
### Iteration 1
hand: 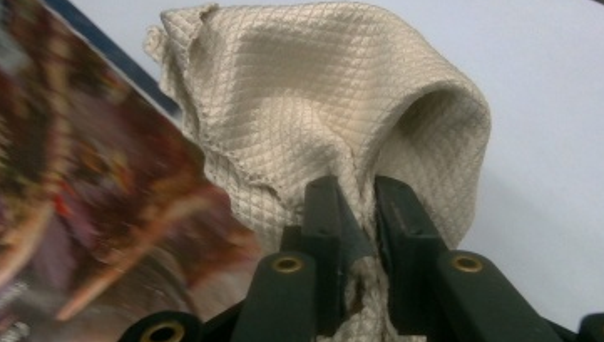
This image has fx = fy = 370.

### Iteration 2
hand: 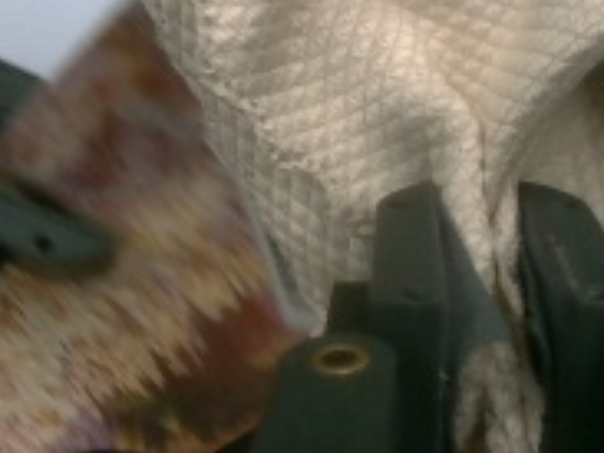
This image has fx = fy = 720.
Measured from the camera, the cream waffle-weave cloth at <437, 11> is 0.107 metres away.
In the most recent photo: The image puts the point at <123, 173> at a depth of 0.147 metres.
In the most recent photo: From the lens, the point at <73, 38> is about 0.311 metres away.
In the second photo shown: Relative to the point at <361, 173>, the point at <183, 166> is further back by 0.042 metres.
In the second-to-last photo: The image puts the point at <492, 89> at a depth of 0.240 metres.
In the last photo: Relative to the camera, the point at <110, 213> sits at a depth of 0.153 metres.
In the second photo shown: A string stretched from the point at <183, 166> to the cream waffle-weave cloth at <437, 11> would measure 0.060 metres.
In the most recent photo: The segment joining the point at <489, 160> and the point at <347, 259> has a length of 0.024 metres.
